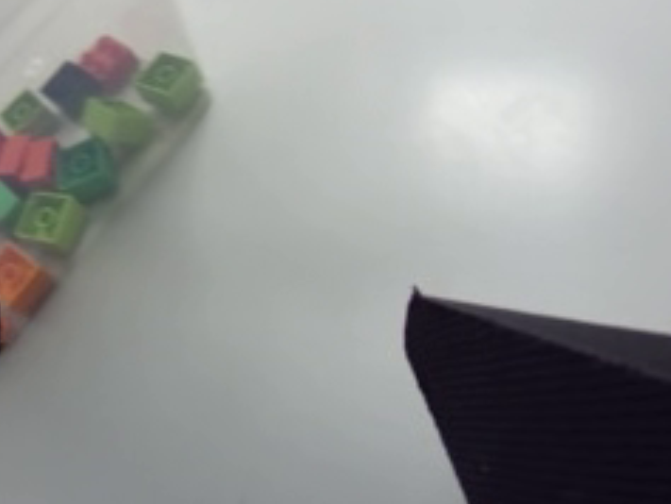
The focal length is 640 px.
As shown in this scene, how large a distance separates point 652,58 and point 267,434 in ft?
0.986

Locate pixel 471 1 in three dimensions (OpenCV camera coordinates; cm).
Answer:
(9.3, -15.7, 38.8)

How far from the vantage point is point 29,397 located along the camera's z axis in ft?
1.096

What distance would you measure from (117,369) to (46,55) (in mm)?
171

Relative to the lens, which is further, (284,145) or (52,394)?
(284,145)

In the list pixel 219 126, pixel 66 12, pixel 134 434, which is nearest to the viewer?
pixel 66 12

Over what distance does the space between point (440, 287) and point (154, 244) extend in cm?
16.4

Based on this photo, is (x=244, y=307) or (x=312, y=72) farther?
(x=312, y=72)

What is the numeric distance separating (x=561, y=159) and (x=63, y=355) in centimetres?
29.6

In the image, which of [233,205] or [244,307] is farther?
[233,205]

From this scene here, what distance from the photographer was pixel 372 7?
0.402m

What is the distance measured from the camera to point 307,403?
1.004ft

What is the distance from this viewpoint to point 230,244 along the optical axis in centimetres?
35.2

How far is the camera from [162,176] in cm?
38.1

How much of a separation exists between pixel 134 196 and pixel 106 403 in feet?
0.426

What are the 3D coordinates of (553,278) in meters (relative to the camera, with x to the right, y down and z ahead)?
(0.108, 0.016, 0.306)

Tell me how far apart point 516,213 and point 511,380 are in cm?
25.5

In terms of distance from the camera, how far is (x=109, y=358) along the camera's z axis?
0.336 metres

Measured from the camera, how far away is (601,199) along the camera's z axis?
316 millimetres

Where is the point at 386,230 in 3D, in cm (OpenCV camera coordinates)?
(2.7, -1.1, 33.6)

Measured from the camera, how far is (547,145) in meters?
0.335

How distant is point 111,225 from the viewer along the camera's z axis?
37.4 centimetres

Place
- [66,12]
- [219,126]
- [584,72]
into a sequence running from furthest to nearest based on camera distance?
[219,126] > [584,72] > [66,12]
